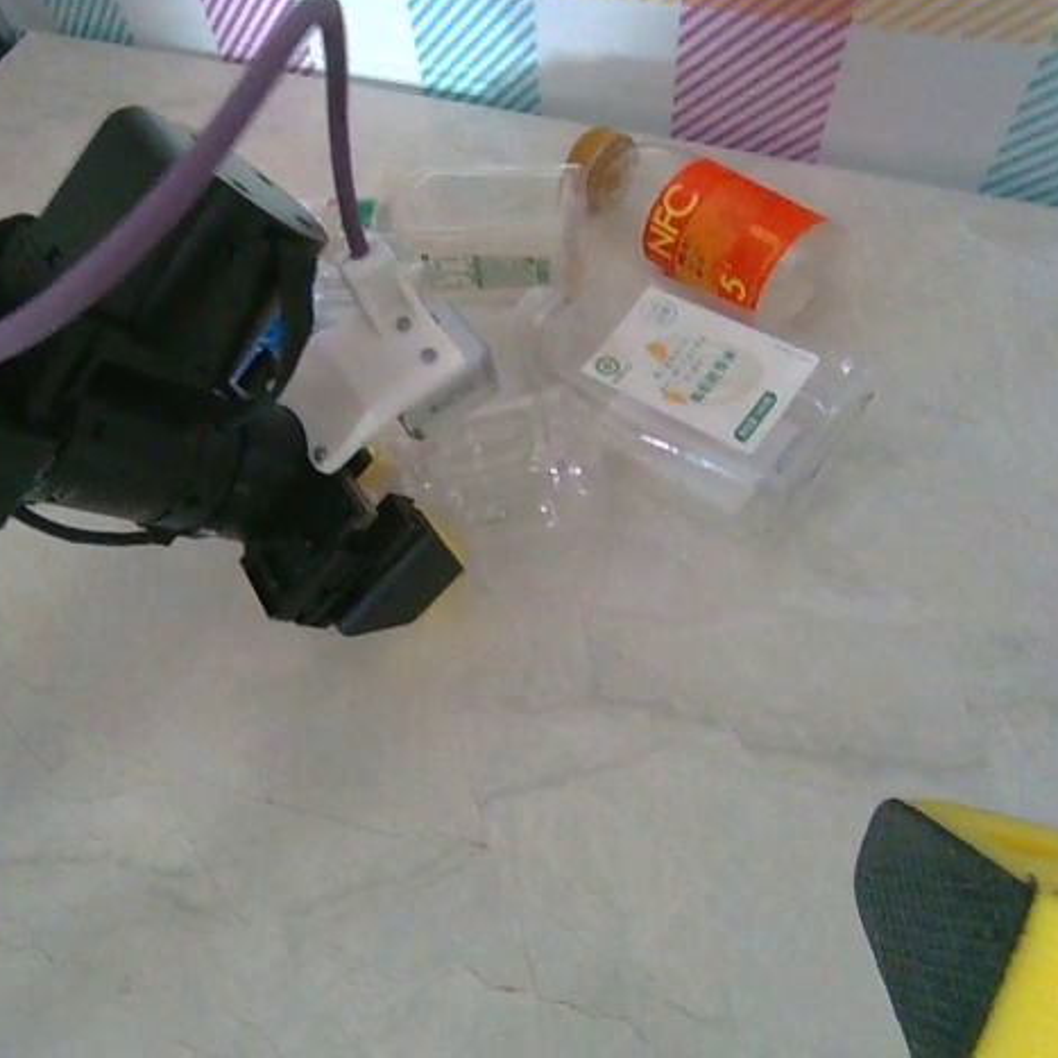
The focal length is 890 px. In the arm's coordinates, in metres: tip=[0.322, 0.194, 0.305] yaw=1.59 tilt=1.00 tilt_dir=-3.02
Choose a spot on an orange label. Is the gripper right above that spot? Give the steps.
Orange label: pixel (719, 232)
Spot straight below the gripper: (536, 989)
Error right in the image ≈ 0.116 m
Error up in the image ≈ 0.322 m
Image right, in the arm's axes = (cos(yaw), sin(yaw)) = (cos(1.59), sin(1.59)) = (-0.019, 1.000)
Image up, in the arm's axes = (-sin(yaw), cos(yaw)) = (-1.000, -0.019)
Move = error right × image right + error up × image up = 0.116 × (-0.019, 1.000) + 0.322 × (-1.000, -0.019) = (-0.324, 0.110) m
Target = tip + move = (0.322, 0.194) + (-0.324, 0.110) = (-0.002, 0.304) m
Distance to move = √((-0.324)² + 0.110²) = 0.342 m
Lined up (within 0.02 m)? 0.342 ≥ 0.02, so no
